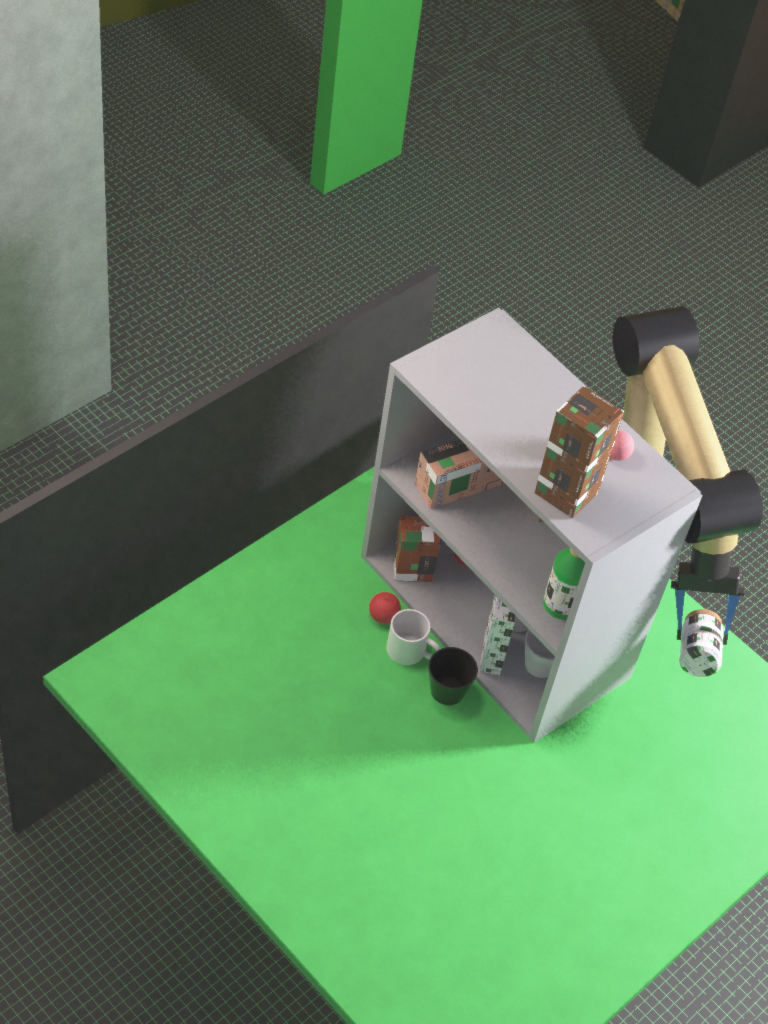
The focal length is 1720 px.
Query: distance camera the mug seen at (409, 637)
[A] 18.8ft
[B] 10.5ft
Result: [B] 10.5ft
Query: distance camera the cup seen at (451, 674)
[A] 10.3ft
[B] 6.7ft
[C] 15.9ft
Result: [A] 10.3ft
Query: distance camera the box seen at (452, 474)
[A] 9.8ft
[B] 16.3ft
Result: [A] 9.8ft
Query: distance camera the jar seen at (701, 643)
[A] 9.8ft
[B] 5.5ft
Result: [A] 9.8ft
